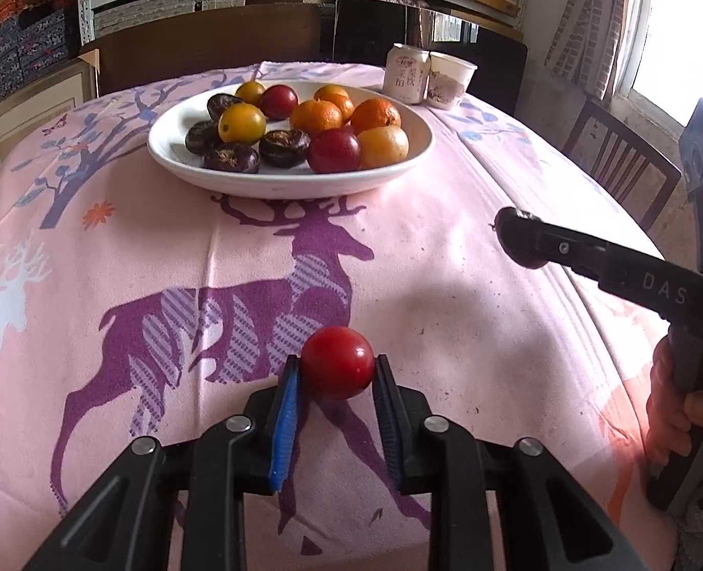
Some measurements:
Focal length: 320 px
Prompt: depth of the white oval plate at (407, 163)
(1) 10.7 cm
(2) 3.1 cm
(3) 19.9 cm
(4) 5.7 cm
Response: 3

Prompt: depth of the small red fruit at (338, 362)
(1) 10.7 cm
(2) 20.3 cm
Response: 1

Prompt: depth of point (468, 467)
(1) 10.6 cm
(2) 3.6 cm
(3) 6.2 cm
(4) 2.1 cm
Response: 3

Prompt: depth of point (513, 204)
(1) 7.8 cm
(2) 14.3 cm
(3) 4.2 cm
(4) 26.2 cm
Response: 4

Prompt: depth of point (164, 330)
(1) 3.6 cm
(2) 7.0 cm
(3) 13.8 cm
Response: 3

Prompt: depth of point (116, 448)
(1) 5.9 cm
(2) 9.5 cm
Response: 2

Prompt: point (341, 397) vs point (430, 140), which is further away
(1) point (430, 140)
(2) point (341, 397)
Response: 1

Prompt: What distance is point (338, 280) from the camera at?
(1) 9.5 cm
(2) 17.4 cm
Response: 2

